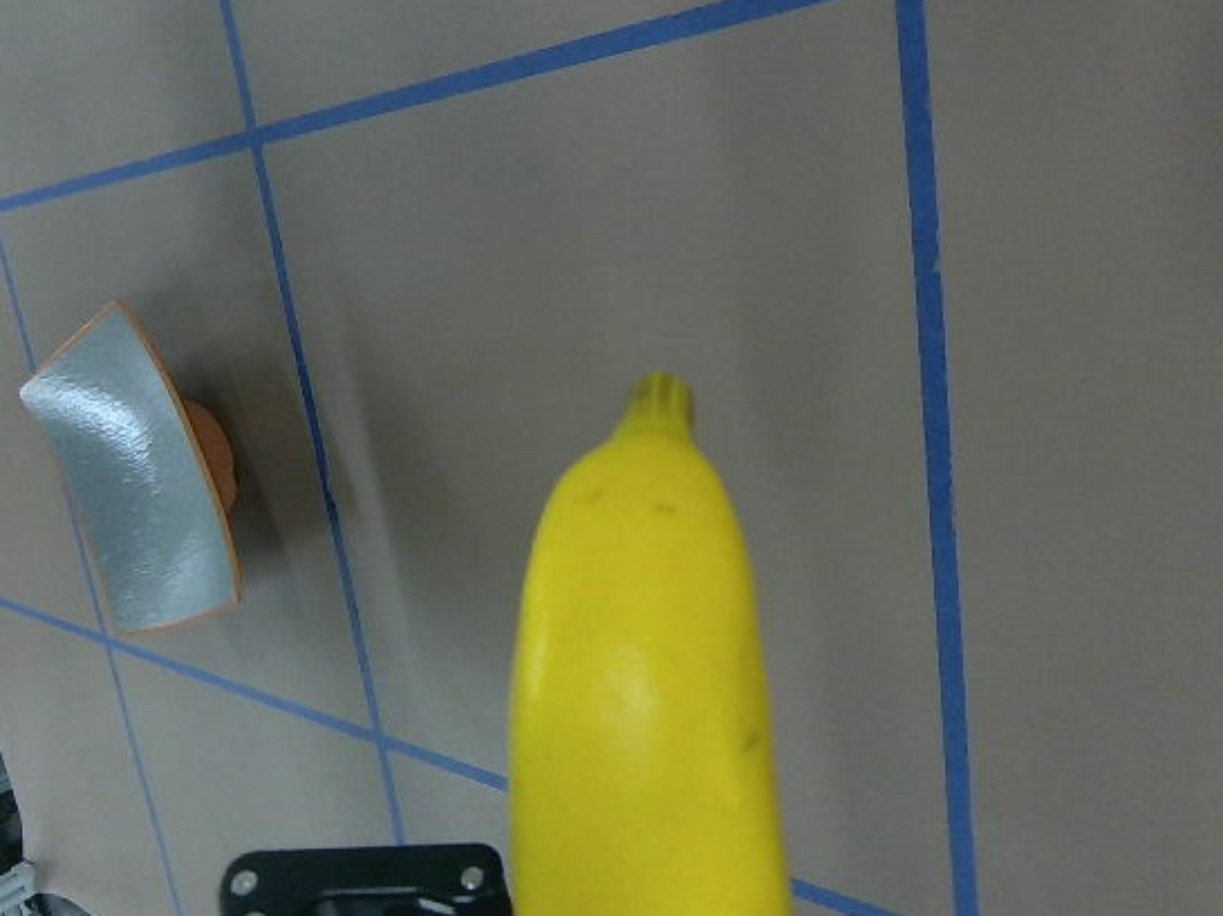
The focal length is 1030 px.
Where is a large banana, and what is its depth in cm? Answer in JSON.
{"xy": [650, 872], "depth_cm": 13.1}
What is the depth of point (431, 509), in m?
0.600
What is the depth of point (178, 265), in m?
0.704
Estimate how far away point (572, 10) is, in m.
0.444
